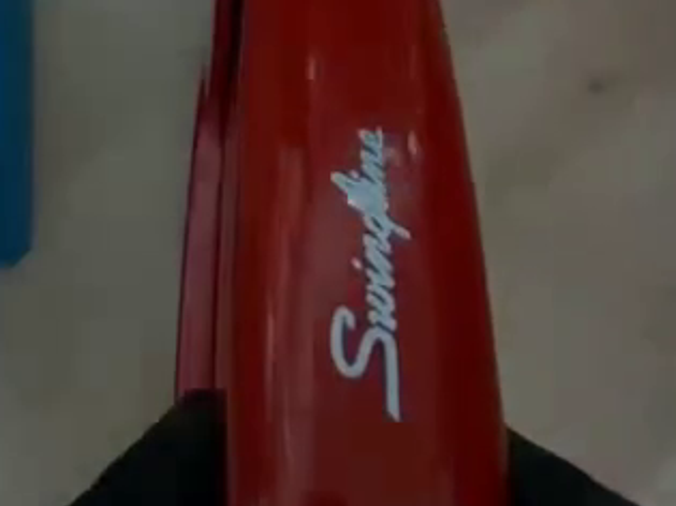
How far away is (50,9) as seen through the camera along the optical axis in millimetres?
192

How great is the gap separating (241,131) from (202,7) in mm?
121

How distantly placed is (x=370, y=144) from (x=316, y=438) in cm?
3.6

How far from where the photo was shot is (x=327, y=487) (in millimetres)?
69

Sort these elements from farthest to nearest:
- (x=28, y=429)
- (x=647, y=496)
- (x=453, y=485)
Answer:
(x=647, y=496), (x=28, y=429), (x=453, y=485)

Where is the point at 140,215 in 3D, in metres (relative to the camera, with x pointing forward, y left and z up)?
(0.189, 0.055, 0.010)

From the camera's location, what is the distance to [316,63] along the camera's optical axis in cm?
9.0

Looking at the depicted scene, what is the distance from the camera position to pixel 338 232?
8.0 cm

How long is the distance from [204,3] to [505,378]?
5.43 inches

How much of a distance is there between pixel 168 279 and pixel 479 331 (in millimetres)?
125

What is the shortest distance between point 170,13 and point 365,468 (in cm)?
16.5

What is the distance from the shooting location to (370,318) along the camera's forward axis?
0.076m

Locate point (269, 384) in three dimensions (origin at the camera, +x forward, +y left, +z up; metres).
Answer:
(0.074, 0.008, -0.014)

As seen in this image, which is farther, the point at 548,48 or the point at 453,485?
the point at 548,48

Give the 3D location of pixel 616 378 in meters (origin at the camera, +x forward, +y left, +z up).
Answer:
(0.212, -0.081, -0.037)

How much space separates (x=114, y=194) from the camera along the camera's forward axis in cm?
18.8

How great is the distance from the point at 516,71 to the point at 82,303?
0.470 ft

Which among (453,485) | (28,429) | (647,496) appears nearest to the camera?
(453,485)

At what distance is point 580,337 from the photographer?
21.1cm

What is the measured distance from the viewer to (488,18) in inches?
8.59

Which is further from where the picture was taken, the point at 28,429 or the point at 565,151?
the point at 565,151

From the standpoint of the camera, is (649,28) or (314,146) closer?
(314,146)

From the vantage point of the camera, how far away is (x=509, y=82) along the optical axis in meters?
0.217
